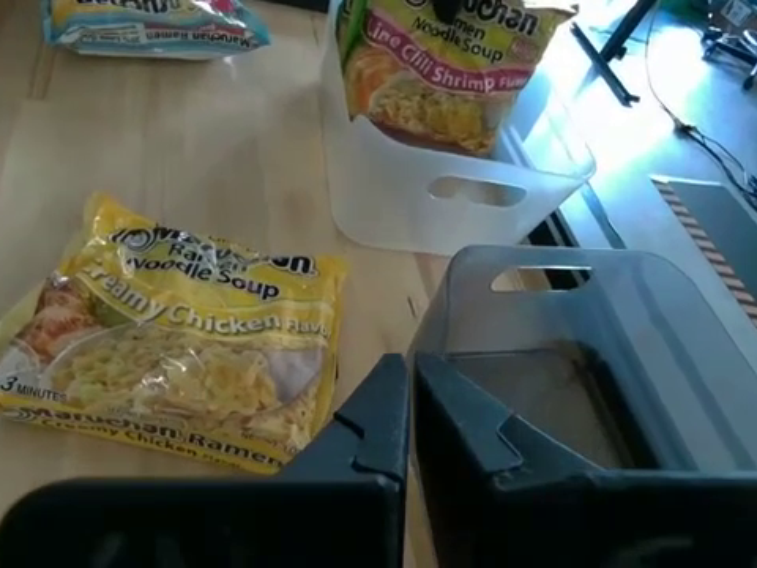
Query: Find the true width of the creamy chicken packet @ column 160, row 355.
Result: roughly 12.9 cm
Query: Quick check: how far is the creamy chicken packet @ column 160, row 355 from the dark bin @ column 570, row 341?
Result: roughly 22.7 cm
Query: At what distance from the camera does the dark bin @ column 570, row 341 appear?
Result: roughly 30.3 cm
